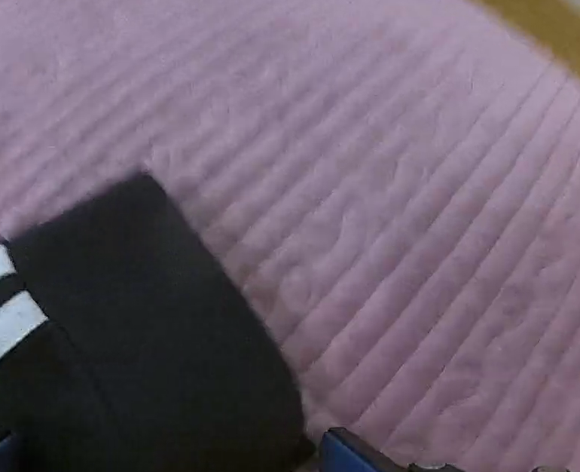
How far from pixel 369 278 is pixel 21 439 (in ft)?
0.39

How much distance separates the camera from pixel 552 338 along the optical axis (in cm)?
18.2

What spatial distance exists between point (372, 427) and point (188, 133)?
4.82 inches

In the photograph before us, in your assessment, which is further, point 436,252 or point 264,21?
point 264,21

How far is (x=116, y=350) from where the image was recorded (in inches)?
5.63

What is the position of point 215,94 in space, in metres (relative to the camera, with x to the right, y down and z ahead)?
(-0.028, -0.056, 0.215)

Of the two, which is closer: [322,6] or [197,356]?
[197,356]

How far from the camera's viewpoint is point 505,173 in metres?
0.21

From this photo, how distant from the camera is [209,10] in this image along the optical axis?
0.783 ft

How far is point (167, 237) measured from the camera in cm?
16.2

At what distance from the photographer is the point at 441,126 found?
22.0 centimetres

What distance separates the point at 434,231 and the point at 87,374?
12.6 cm

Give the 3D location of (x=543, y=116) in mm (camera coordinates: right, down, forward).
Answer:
(117, -55, 232)

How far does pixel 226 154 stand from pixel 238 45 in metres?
0.06

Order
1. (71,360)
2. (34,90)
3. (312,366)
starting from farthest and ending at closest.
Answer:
(34,90) > (312,366) > (71,360)

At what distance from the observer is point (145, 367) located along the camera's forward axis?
0.14 metres

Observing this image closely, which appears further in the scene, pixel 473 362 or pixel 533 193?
pixel 533 193

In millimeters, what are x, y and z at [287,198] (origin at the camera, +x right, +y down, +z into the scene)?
(-1, -13, 196)

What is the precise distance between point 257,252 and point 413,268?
0.05m

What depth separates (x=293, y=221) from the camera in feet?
0.63

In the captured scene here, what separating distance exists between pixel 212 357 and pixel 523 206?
13.6cm

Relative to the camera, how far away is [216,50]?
0.744 ft

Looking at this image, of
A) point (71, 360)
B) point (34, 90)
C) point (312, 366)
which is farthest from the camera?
point (34, 90)
